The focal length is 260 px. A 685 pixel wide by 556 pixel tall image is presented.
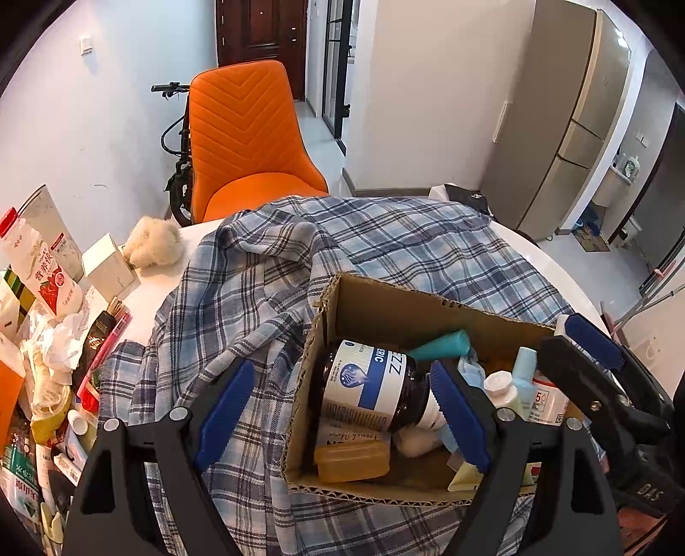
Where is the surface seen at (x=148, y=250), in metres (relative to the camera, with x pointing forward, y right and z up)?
(0.271, -0.253, 0.050)

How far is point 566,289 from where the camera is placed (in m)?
0.324

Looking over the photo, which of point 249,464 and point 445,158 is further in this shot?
point 445,158

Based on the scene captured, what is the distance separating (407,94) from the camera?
3.559 feet

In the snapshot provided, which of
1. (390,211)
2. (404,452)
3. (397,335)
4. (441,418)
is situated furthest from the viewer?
(390,211)

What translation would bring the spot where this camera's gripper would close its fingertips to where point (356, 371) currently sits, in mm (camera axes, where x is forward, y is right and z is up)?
(17, 8, -14)

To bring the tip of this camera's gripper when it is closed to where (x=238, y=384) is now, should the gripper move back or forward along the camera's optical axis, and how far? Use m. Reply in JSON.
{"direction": "back", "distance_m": 0.036}

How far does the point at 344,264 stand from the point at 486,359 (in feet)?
0.542

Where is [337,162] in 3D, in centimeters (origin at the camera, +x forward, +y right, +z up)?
(196.5, -4.2, 103.0)

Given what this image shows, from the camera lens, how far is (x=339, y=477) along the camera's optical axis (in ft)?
0.363

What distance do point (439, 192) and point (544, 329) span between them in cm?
150.8

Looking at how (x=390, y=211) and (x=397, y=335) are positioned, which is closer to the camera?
(x=397, y=335)

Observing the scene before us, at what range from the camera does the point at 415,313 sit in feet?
0.620

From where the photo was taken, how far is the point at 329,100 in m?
2.245

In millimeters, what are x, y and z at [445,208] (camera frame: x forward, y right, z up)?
(377, 162, 127)

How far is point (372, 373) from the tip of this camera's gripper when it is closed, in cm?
2.8

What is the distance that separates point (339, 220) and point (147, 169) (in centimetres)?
144.0

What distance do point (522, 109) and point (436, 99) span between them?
0.584 metres

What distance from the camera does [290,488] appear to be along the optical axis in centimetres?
9.9

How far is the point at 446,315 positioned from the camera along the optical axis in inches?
7.13

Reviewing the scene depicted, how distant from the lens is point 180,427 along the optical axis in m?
0.062

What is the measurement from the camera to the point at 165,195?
52.22 inches

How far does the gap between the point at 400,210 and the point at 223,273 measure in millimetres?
251

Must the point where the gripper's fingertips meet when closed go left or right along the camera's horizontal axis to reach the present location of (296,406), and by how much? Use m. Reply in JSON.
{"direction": "left", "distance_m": 0.024}

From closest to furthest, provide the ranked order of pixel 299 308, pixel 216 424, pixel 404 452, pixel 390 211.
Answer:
pixel 216 424, pixel 404 452, pixel 299 308, pixel 390 211

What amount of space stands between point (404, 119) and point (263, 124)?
2.759ft

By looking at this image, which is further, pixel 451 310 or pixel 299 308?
pixel 299 308
